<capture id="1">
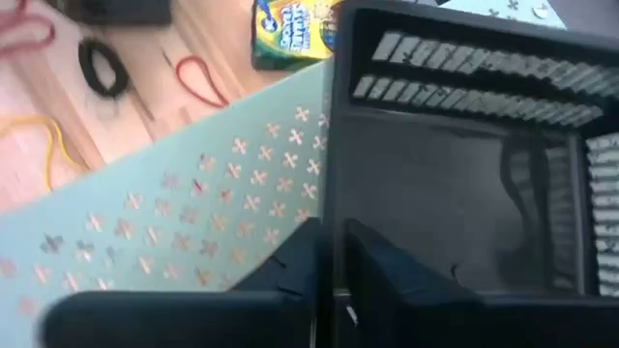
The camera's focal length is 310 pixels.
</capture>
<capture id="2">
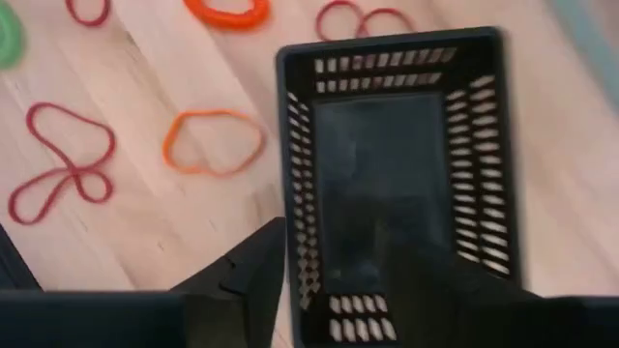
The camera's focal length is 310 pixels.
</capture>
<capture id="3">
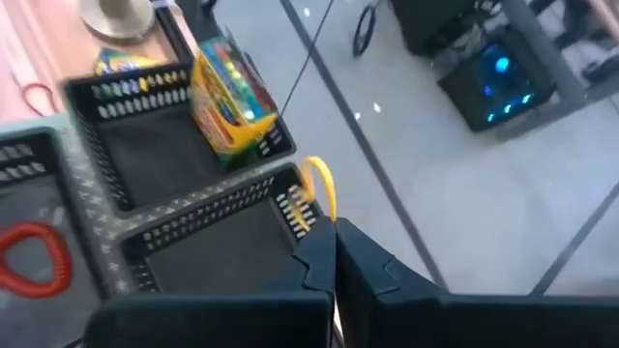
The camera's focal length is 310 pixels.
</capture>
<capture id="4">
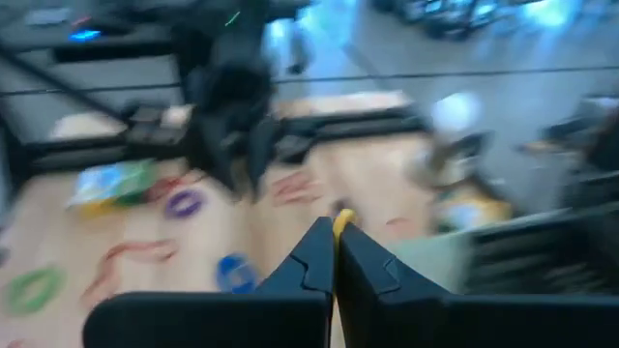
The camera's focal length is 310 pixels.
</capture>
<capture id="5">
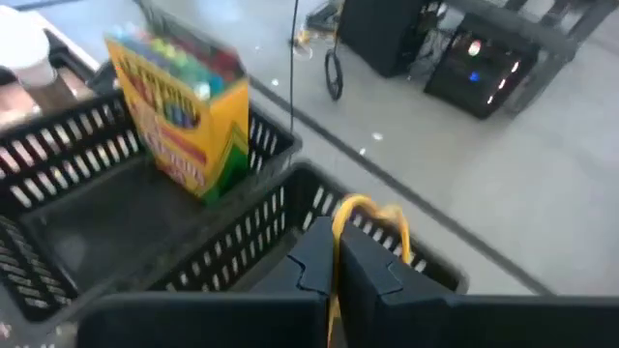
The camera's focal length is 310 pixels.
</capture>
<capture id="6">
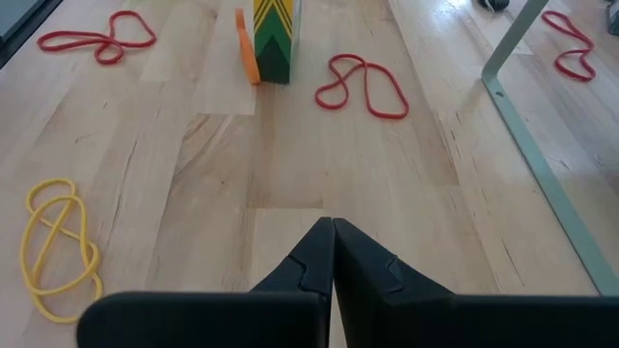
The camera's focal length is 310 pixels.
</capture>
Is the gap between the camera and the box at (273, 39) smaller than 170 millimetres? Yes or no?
no
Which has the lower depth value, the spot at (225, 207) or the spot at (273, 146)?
the spot at (225, 207)
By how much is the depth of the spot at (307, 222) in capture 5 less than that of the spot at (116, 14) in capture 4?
636 millimetres
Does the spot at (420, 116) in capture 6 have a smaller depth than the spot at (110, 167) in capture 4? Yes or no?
yes
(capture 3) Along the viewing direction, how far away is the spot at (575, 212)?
roughly 2426 millimetres
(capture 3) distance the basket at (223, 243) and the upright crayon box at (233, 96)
roughly 132 millimetres
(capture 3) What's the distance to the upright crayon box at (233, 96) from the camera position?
roughly 230 millimetres
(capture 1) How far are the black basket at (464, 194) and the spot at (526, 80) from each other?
roughly 55 millimetres
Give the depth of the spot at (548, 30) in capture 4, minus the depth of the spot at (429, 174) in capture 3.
2083 millimetres
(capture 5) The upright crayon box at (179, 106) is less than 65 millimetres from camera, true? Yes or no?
no
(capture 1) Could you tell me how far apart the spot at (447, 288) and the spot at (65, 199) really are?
roughly 131 millimetres
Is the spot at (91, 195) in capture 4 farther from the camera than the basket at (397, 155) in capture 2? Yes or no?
yes
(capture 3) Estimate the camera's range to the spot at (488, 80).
roughly 2003 millimetres
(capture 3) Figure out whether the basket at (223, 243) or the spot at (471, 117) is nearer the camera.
the basket at (223, 243)
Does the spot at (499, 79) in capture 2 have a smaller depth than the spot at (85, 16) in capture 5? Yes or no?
yes
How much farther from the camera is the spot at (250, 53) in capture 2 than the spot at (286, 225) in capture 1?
81 millimetres
